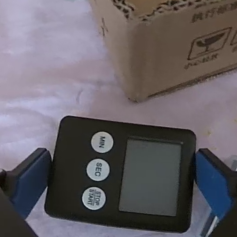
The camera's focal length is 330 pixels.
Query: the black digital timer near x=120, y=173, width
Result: 6.1 cm.
